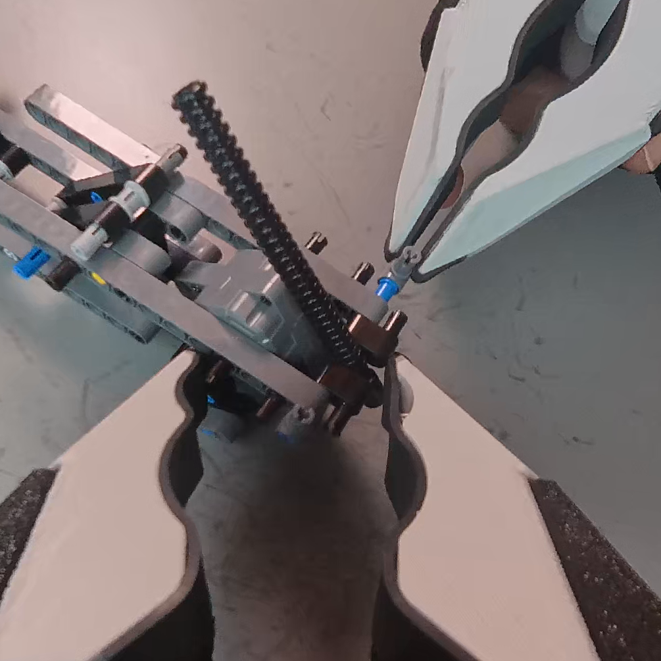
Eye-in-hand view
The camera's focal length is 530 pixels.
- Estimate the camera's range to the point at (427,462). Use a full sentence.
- From where the picture was taken, the point at (427,462) is about 9.4 cm away.
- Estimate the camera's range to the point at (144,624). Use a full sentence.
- From where the picture was taken, the point at (144,624) is about 6.1 cm away.
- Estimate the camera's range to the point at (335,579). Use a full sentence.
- From where the picture was taken, the point at (335,579) is about 15.9 cm away.
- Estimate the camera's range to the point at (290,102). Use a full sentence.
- From where the picture was taken, the point at (290,102) is about 24.5 cm away.
